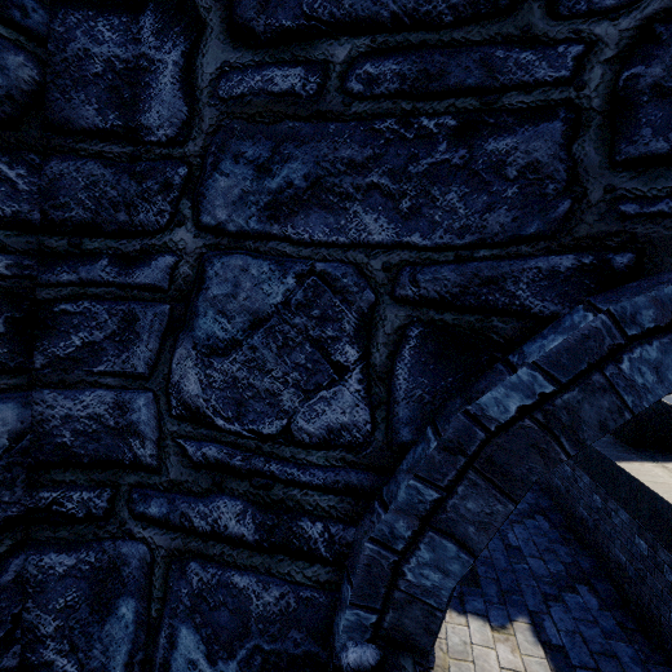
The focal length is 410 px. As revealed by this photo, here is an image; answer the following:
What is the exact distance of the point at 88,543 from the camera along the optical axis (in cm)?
162

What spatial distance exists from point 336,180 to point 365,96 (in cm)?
30

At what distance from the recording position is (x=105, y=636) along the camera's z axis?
65.1 inches

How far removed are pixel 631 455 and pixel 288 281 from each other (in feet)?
23.6

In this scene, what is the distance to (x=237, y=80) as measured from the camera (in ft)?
4.79

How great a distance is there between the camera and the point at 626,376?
1165mm

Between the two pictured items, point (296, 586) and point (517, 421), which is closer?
point (517, 421)

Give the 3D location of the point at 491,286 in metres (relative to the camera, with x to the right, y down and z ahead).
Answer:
(0.50, -0.16, 1.32)

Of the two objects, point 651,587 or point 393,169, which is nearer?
point 393,169

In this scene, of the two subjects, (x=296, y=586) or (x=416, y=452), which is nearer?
(x=416, y=452)

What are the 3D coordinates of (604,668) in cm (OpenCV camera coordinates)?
(286, 354, 457)

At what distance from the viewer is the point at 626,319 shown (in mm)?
1159

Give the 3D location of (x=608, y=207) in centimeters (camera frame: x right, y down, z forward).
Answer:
(82, -39, 124)

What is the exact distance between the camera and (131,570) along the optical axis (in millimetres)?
1625

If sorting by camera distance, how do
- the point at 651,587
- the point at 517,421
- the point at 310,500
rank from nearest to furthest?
the point at 517,421 → the point at 310,500 → the point at 651,587

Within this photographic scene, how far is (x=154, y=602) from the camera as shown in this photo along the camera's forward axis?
1610mm

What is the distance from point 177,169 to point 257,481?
1183 mm

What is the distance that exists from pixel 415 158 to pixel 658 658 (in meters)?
6.34

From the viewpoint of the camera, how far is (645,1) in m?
1.20

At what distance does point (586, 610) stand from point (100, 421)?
21.3 feet

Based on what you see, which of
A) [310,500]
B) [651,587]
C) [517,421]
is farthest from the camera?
[651,587]

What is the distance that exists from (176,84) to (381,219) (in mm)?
936

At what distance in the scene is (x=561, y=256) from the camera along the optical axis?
1274 millimetres
